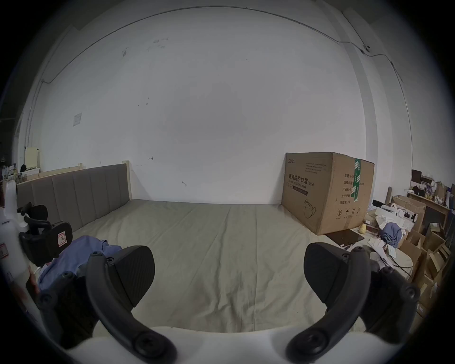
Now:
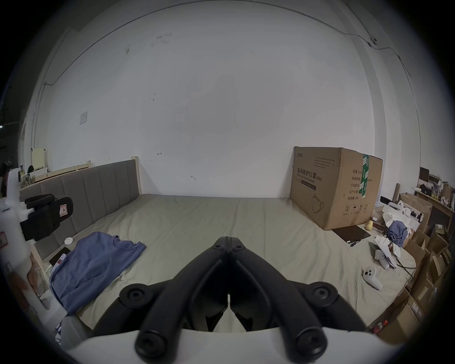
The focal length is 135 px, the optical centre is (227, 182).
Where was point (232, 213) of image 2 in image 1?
[223, 220]
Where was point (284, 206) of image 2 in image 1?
[275, 212]
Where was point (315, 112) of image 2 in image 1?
[306, 119]
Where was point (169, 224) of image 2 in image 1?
[158, 229]
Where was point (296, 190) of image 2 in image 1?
[288, 196]
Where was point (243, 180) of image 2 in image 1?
[234, 186]
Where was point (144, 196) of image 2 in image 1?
[134, 201]
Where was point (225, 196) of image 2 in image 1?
[216, 202]
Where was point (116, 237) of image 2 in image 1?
[105, 241]
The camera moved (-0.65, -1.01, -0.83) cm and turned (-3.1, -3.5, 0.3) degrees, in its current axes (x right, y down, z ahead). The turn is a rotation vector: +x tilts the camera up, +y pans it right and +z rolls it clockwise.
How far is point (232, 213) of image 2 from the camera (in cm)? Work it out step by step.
In image 1: (223, 220)
Lens distortion: small
Without the rotation = (223, 220) rotated by (3.1, 3.5, -0.3) degrees = (231, 212)
Parallax in x = 231 − 232 = -1 px, too small to triangulate
Depth by eye ≈ 89.5 cm
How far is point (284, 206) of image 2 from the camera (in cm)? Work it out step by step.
In image 1: (275, 212)
Lens distortion: small
Without the rotation = (275, 212) rotated by (3.1, 3.5, -0.3) degrees = (284, 205)
Parallax in y = 205 − 206 = -1 px, too small to triangulate
Depth by eye ≈ 102.8 cm
